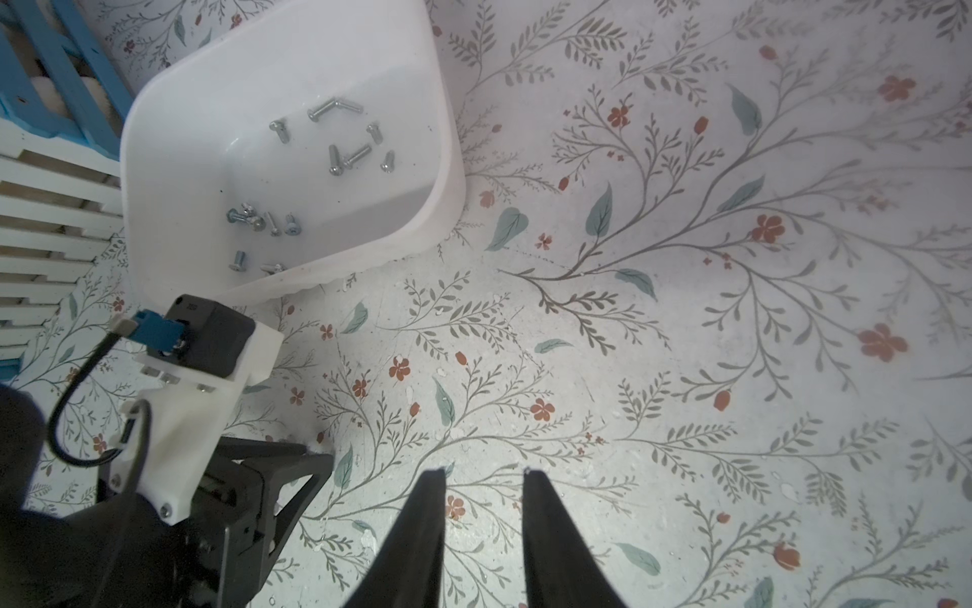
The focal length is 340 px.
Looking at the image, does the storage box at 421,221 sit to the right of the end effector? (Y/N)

N.

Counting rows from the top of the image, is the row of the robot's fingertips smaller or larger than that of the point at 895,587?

Smaller.

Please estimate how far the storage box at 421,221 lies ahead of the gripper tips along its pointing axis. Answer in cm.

11.4

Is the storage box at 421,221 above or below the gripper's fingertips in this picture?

Above.

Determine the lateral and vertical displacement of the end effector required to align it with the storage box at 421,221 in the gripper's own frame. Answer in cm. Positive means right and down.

-3.3, -4.1

